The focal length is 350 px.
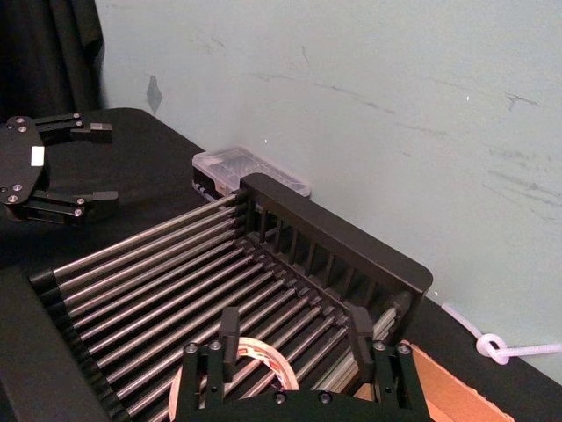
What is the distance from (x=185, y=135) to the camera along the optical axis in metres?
0.671

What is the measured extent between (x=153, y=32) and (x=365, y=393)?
681 mm

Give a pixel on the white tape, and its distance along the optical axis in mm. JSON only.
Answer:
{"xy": [255, 351], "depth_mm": 283}

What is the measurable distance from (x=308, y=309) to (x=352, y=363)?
0.409 feet

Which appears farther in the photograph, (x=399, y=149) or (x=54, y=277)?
(x=399, y=149)

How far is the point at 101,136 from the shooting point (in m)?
0.326

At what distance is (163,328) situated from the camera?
0.985ft

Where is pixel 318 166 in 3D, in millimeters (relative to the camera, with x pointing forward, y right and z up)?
(438, 44, 63)

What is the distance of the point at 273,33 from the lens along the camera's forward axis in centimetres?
42.2

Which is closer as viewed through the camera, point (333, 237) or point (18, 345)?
point (18, 345)

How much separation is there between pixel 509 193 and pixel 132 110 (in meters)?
0.733

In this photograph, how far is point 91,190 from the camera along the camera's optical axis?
48.3cm

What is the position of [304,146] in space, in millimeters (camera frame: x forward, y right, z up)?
(445, 27, 90)

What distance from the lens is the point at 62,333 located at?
0.280 meters

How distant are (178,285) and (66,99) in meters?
0.701

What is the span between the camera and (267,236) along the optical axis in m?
0.404

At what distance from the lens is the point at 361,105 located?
36.4 cm

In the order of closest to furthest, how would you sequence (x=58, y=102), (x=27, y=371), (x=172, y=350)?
(x=27, y=371)
(x=172, y=350)
(x=58, y=102)
